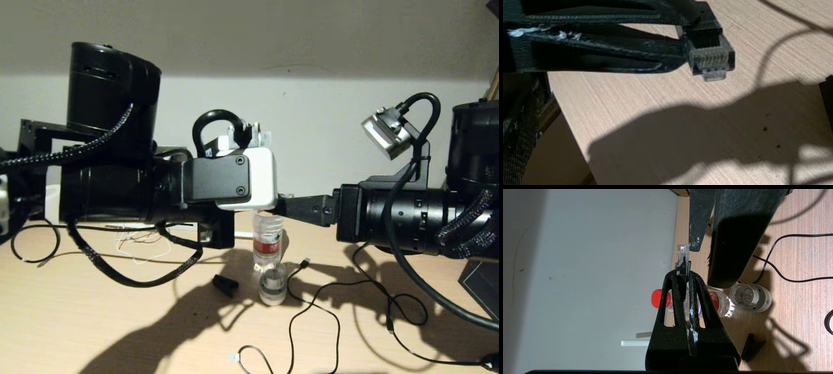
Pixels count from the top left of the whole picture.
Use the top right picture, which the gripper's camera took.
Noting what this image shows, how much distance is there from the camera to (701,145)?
472 millimetres

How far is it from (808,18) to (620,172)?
0.304 m

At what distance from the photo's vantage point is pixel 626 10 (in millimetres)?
137

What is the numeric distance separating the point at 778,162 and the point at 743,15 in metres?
0.205

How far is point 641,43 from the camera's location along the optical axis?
0.145 metres

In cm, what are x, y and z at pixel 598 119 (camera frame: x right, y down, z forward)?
(-10.6, 4.2, 61.7)

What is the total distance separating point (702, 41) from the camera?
0.136m

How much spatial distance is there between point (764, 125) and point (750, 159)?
3.9cm

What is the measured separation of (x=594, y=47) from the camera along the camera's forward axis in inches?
5.64

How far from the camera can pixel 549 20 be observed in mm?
142

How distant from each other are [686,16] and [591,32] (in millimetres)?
36

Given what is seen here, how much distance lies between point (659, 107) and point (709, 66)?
411 millimetres

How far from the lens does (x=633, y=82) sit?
0.597 metres

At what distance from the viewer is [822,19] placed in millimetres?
440

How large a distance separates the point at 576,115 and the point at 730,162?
1.016 feet

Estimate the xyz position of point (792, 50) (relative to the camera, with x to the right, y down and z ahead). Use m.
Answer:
(0.138, -0.047, 0.448)

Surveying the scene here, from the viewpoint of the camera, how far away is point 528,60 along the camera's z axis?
0.152 metres

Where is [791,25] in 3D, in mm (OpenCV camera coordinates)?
(141, -76, 463)
